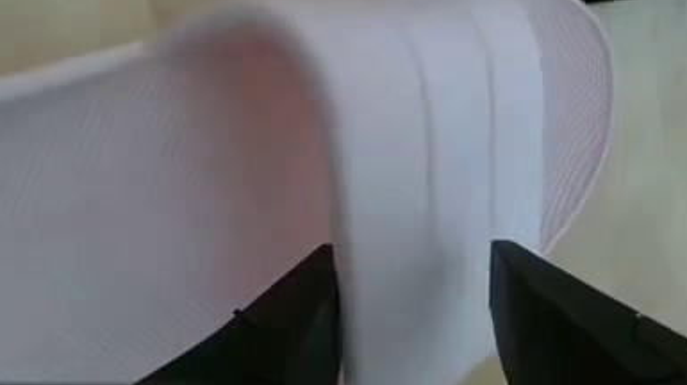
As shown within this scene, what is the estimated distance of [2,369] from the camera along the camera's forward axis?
0.127 meters

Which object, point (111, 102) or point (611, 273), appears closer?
point (111, 102)

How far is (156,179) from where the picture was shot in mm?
135

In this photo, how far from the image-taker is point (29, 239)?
0.409 ft

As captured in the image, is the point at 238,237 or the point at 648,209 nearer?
the point at 238,237

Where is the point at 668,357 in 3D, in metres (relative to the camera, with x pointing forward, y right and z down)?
(0.063, 0.036, 0.018)

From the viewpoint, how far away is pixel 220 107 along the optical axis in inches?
5.45

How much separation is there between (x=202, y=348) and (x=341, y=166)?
45mm

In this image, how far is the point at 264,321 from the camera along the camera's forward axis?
2.86 inches

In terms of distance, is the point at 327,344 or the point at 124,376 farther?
the point at 124,376

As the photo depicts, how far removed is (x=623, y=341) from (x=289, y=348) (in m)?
0.039

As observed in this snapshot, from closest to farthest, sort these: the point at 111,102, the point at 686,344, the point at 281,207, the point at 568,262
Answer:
the point at 686,344
the point at 111,102
the point at 281,207
the point at 568,262

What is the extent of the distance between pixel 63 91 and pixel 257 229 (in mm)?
55

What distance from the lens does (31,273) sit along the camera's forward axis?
0.126m

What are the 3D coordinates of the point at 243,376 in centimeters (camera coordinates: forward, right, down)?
(5.9, -1.0, 1.9)

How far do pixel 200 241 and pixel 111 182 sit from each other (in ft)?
0.083

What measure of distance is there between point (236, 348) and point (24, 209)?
0.265 feet

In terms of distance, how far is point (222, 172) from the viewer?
0.466 ft

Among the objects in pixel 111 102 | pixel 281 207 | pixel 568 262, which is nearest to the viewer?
pixel 111 102

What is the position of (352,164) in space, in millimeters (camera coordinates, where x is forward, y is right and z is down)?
(102, 2, -5)

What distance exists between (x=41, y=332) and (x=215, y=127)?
0.059 m

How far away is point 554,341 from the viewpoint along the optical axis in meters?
0.077

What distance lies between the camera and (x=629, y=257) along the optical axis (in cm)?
24.6
